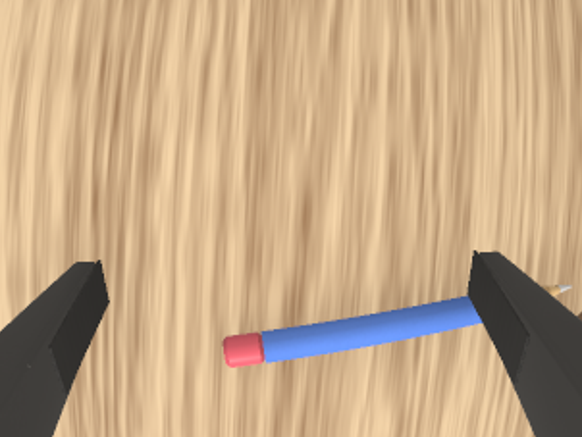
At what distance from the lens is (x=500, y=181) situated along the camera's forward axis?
0.143 meters

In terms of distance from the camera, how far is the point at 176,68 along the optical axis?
13.3 centimetres

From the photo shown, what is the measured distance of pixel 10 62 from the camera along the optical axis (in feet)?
0.422

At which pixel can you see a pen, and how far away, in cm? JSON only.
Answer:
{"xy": [353, 332], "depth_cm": 13.3}

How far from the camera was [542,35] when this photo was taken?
5.59 inches

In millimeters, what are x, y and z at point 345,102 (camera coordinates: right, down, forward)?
(14, -30, 138)

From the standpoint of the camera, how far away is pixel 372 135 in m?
0.139

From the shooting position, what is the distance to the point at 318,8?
136 mm

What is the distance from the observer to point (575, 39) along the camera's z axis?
0.143 meters

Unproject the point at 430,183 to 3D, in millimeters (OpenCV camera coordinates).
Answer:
(38, -9, 141)

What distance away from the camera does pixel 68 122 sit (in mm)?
131
